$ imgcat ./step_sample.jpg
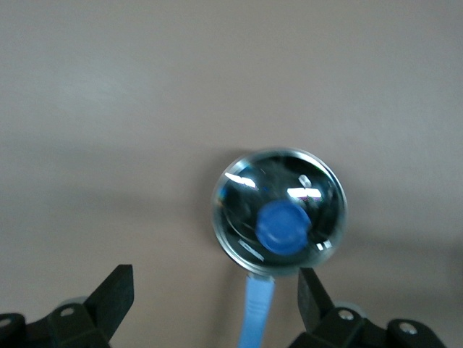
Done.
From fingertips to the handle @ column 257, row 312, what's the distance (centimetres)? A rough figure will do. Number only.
25
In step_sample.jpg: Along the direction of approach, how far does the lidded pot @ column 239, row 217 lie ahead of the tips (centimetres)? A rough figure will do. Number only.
22
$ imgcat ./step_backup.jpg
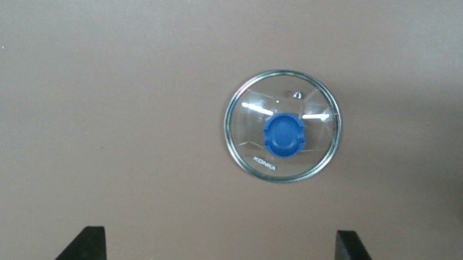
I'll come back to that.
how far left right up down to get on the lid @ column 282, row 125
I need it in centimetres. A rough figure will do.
right 6, then up 0
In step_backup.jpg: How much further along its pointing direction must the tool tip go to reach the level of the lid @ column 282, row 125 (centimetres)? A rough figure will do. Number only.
37
